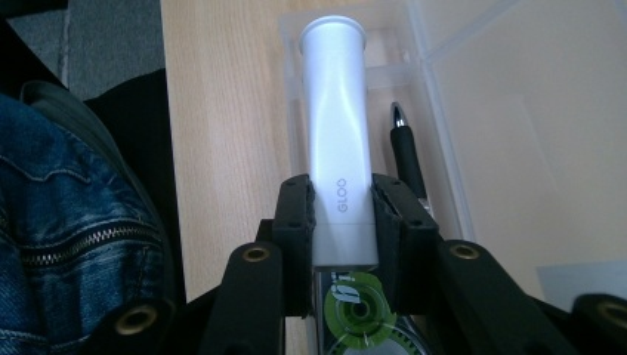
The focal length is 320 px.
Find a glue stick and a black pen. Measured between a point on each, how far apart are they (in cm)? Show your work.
Glue stick: at (336, 141), depth ≈ 10.5 cm
Black pen: at (410, 157), depth ≈ 16.0 cm
Gap across the image ≈ 4.1 cm
Depth gap = 16.0 - 10.5 = 5.5 cm
Total distance = sqrt(gap across the image^2 + depth gap^2) = sqrt(4.1^2 + 5.5^2) = 6.9 cm
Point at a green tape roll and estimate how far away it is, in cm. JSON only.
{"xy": [358, 311], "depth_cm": 13.5}
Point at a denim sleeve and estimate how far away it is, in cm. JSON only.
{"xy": [65, 222], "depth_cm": 18.1}
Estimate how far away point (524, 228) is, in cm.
15.6
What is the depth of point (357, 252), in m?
0.091
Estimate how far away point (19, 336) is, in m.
0.146
